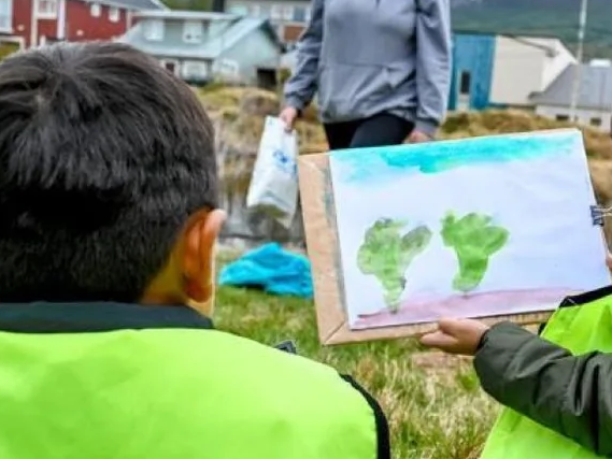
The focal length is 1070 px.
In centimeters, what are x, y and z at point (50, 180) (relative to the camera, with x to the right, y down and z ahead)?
(-34, -7, 148)

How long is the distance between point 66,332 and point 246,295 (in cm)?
559

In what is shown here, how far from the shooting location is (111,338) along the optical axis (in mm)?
1387

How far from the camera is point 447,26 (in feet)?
16.9

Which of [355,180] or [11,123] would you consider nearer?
[11,123]

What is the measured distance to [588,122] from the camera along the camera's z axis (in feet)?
152

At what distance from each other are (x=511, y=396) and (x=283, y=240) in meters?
13.0

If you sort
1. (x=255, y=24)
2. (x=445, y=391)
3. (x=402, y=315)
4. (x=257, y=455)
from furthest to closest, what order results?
(x=255, y=24), (x=445, y=391), (x=402, y=315), (x=257, y=455)

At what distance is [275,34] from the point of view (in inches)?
2065

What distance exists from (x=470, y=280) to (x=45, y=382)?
1.86 meters

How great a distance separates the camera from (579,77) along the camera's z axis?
46.8m

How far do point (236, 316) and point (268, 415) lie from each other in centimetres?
447

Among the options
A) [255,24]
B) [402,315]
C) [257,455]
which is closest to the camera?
[257,455]

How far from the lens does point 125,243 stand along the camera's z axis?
5.00ft

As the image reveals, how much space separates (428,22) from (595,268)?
2.50 m

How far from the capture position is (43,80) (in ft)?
5.07

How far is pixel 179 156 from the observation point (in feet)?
5.11

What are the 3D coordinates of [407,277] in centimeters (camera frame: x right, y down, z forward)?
(29, 14, 304)

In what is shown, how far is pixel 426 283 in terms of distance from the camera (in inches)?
119

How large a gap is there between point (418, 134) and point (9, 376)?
3.97m

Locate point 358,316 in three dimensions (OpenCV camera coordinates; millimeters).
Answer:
(150, 245, 3000)

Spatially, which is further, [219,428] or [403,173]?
[403,173]

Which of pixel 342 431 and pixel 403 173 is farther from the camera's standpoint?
pixel 403 173
